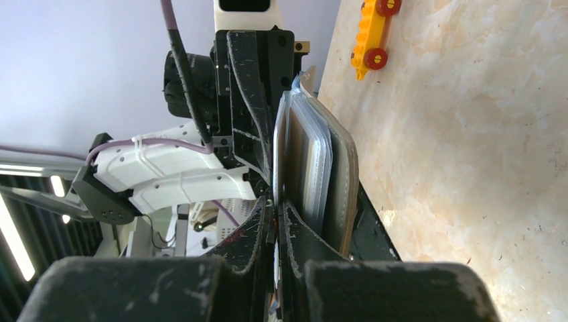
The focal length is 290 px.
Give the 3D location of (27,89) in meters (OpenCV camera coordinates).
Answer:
(-0.583, -0.167, 0.651)

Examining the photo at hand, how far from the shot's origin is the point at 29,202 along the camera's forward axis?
66.0 centimetres

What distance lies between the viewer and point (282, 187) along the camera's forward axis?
0.458ft

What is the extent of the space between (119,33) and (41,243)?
10.837ft

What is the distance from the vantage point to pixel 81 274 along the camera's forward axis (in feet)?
0.105

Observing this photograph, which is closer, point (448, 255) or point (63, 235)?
point (448, 255)

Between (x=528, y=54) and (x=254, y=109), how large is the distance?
0.187 metres

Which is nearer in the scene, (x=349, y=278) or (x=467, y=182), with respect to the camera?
(x=349, y=278)

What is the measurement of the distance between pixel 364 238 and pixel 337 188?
30.3 cm

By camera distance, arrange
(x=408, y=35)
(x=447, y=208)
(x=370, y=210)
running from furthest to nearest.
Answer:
(x=370, y=210) → (x=408, y=35) → (x=447, y=208)

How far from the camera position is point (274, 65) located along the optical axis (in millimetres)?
219

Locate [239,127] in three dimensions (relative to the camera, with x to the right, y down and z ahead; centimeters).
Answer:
(-3.6, -2.9, 23.7)

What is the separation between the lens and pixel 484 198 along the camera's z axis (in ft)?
0.705

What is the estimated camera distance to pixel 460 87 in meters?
0.247

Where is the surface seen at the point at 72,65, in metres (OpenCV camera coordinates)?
(-0.466, -0.214, 0.628)

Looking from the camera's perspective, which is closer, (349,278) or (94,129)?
(349,278)

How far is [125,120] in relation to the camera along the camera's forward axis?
0.712 m

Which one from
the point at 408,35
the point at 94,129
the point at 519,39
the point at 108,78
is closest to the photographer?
the point at 519,39

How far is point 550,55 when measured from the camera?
0.177 metres

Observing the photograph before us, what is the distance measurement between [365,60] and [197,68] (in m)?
0.214

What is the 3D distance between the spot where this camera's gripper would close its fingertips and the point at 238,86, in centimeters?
11.9

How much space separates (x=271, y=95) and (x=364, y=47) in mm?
222

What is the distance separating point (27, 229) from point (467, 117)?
356.5cm

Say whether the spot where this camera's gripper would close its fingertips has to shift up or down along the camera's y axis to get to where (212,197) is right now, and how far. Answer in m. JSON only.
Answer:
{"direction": "down", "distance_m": 0.034}

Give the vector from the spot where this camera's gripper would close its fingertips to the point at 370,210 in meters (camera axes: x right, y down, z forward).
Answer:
(0.118, 0.043, 0.233)

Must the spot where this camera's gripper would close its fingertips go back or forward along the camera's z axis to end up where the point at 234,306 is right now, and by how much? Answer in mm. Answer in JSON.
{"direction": "back", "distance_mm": 105}

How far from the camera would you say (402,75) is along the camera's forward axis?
33.6 centimetres
